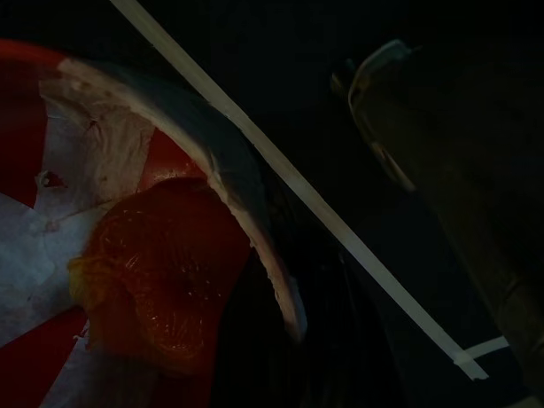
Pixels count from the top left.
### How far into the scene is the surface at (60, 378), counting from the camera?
12.8cm

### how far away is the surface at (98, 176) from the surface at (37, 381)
7.6cm

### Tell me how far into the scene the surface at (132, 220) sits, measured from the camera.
11.3cm

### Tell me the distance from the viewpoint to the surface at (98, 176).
12.2cm

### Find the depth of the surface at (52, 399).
12.5cm

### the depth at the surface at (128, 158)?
12.2cm

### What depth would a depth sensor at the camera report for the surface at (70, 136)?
11.0cm

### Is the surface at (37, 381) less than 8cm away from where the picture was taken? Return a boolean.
false

